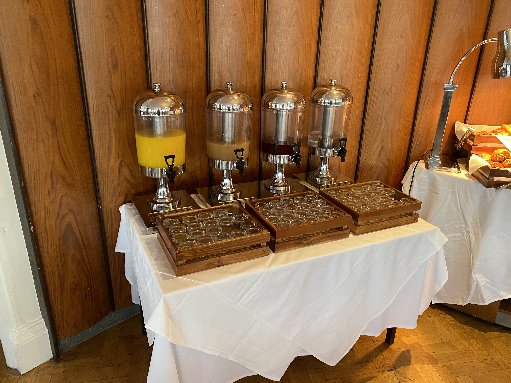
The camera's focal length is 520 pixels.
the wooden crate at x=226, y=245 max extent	0.36 meters
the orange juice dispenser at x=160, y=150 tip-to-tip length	0.57 meters
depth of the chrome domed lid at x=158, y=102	1.95 meters
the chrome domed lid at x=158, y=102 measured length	0.19 meters
